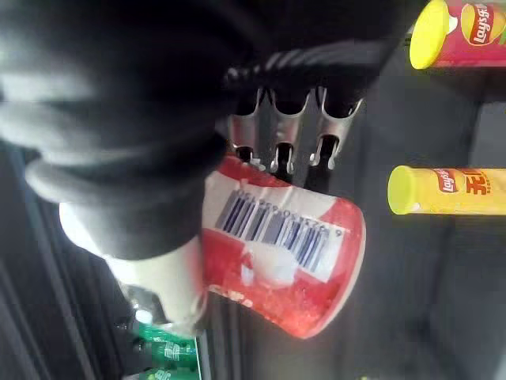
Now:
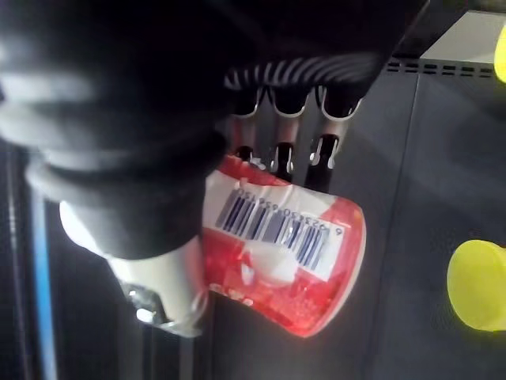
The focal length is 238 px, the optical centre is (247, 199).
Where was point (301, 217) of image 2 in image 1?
moved
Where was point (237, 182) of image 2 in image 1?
moved
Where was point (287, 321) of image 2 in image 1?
moved
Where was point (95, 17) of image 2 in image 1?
on the gripper
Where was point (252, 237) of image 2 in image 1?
moved
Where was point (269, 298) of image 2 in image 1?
moved
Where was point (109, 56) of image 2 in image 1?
on the gripper
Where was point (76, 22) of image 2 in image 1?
on the gripper
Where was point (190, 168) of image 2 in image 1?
on the gripper
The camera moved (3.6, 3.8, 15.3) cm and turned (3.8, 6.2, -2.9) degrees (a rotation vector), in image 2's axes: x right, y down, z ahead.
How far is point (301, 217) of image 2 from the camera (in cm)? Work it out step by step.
Same point in image 1: it moved, so can't triangulate
Depth ≈ 9.3 cm
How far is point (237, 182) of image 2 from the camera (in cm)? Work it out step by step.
Same point in image 1: it moved, so can't triangulate
Depth ≈ 9.9 cm
